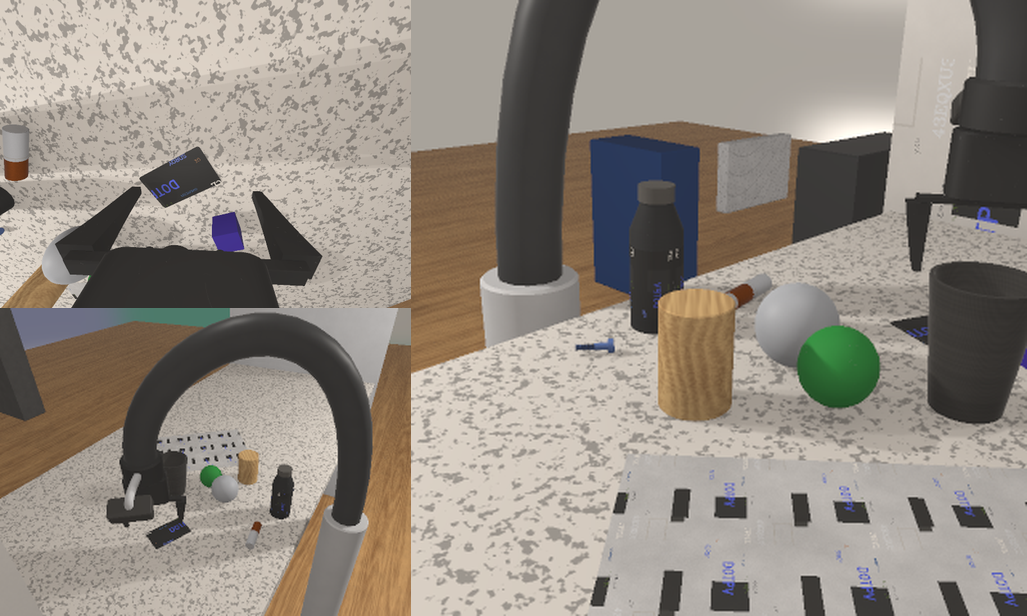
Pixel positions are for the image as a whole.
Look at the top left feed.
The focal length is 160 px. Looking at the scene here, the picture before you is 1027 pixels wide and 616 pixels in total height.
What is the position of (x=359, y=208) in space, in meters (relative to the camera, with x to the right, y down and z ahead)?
(0.192, 0.067, 0.200)

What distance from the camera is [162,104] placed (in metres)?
0.158

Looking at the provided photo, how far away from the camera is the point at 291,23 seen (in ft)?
0.418

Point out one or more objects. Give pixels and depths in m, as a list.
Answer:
- cylinder [36, 293]: 0.212 m
- block [227, 232]: 0.187 m
- battery [15, 151]: 0.170 m
- card [181, 178]: 0.192 m

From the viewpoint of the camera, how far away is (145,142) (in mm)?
176

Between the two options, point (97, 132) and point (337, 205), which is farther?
point (337, 205)

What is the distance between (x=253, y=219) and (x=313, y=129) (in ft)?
0.431

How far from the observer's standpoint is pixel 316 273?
257 mm

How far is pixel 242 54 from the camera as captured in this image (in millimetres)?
138

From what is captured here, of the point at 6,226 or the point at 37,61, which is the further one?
the point at 6,226

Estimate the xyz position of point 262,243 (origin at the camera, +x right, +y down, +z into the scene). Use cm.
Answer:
(8.4, 13.0, 23.4)

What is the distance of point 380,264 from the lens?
0.792ft

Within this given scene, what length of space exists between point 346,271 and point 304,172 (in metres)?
0.207

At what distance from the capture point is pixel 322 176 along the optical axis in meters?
0.183

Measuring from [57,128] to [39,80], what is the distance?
0.048 m

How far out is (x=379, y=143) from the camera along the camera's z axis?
0.541 ft

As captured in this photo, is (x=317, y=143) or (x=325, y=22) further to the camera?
(x=317, y=143)

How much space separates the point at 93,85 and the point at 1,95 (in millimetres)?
100
